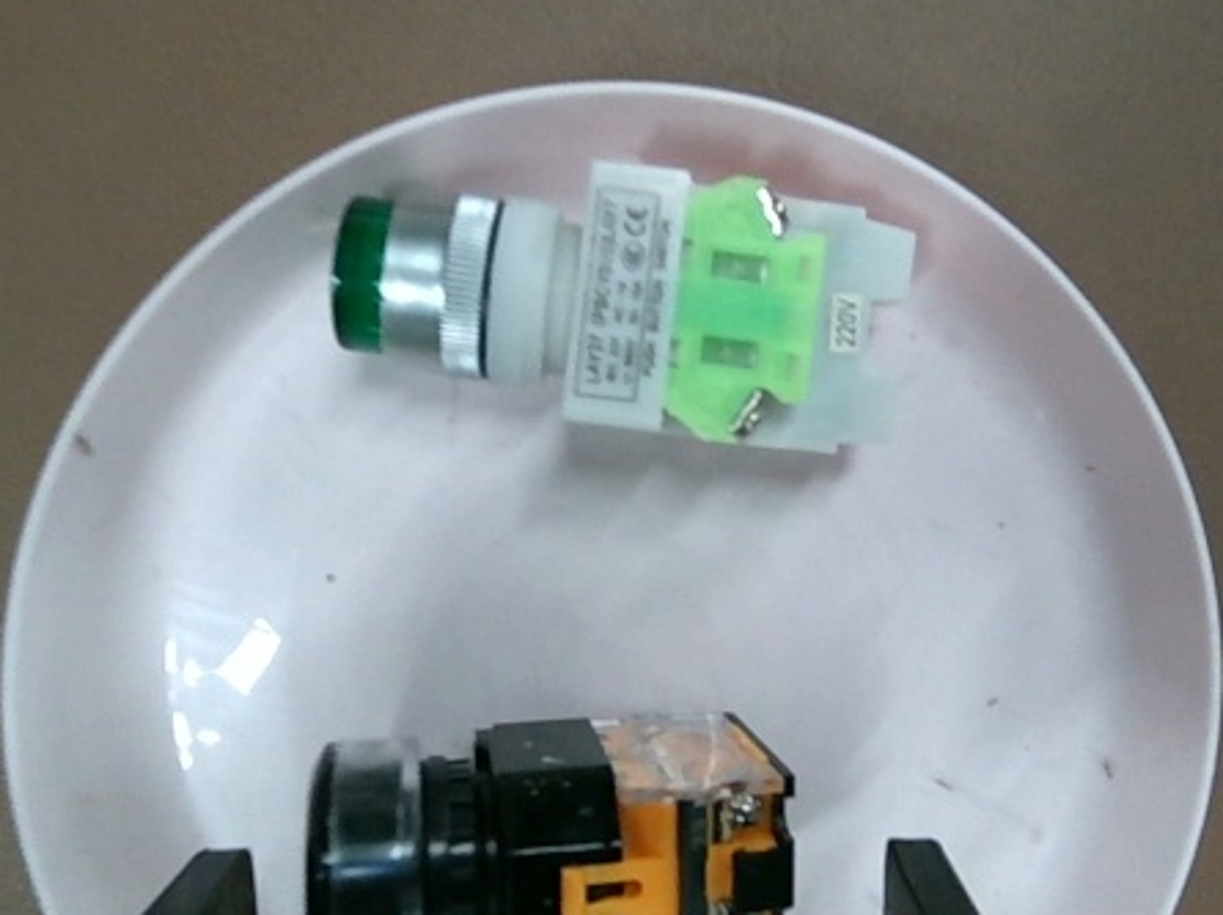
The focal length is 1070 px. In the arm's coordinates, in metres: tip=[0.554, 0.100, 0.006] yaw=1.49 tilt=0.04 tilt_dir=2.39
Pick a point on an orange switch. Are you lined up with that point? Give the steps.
Orange switch: at (553, 853)
Where the gripper would land: (576, 870)
Gap right in the picture ≈ -0.002 m
Gap up in the picture ≈ 0.012 m
Picture right, in the arm's axes = (cos(yaw), sin(yaw)) = (cos(1.49), sin(1.49)) = (0.081, 0.997)
Picture up, in the arm's axes = (-sin(yaw), cos(yaw)) = (-0.997, 0.081)
Move = gap right * picture right + gap up * picture up = -0.002 * (0.081, 0.997) + 0.012 * (-0.997, 0.081) = (-0.012, -0.001) m
Goal = tip + move = (0.554, 0.100) + (-0.012, -0.001) = (0.542, 0.099) m
Distance to move = sqrt((-0.012)^2 + (-0.001)^2) = 0.012 m
Lined up (within 0.02 m)? 0.012 < 0.02, so yes
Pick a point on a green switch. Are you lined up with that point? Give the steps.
Green switch: at (622, 311)
Where the gripper would land: (576, 870)
Gap right in the picture ≈ 0.008 m
Gap up in the picture ≈ 0.085 m
Picture right, in the arm's axes = (cos(yaw), sin(yaw)) = (cos(1.49), sin(1.49)) = (0.081, 0.997)
Picture up, in the arm's axes = (-sin(yaw), cos(yaw)) = (-0.997, 0.081)
Move = gap right * picture right + gap up * picture up = 0.008 * (0.081, 0.997) + 0.085 * (-0.997, 0.081) = (-0.084, 0.015) m
Goal = tip + move = (0.554, 0.100) + (-0.084, 0.015) = (0.470, 0.115) m
Distance to move = sqrt((-0.084)^2 + 0.015^2) = 0.085 m
Lined up (within 0.02 m)? 0.085 >= 0.02, so no
